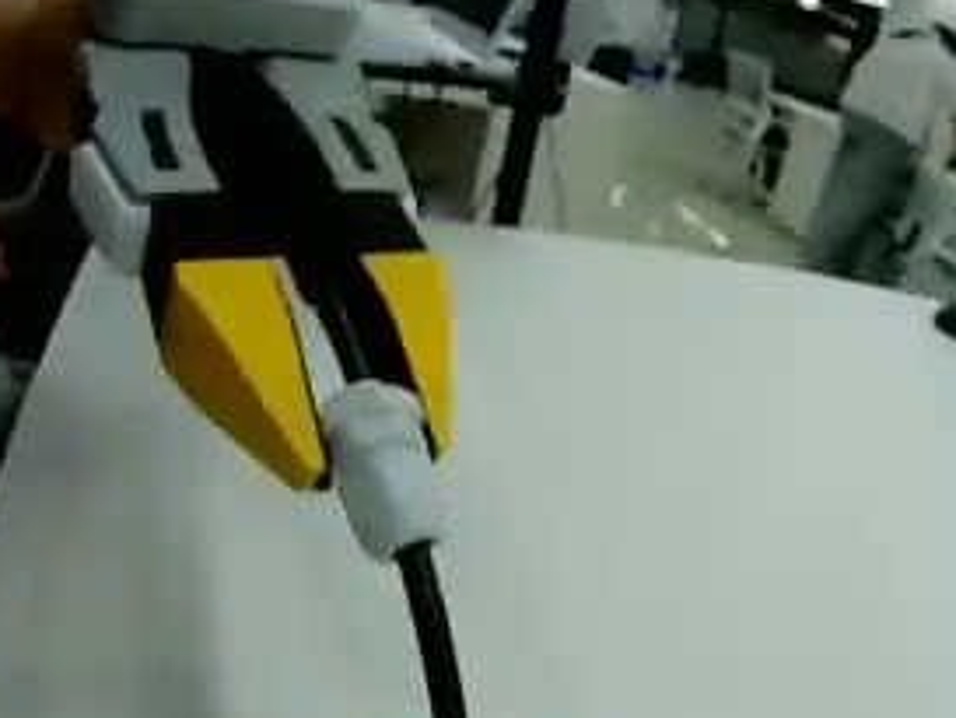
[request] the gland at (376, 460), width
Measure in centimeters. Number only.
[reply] 1.8
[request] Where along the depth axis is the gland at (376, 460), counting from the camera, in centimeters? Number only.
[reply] 13.3
